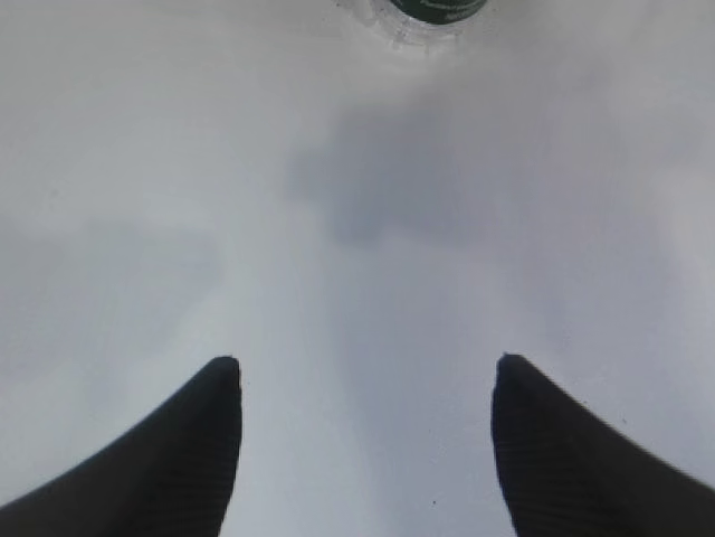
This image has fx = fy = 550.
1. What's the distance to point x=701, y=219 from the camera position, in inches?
I'd say 10.3 in.
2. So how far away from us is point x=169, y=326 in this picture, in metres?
I'd say 0.225 m.
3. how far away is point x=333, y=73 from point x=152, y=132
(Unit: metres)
0.079 m
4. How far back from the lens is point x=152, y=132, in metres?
Around 0.226 m.
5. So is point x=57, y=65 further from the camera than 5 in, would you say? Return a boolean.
True
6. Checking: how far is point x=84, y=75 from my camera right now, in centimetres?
About 22.3 cm from the camera.
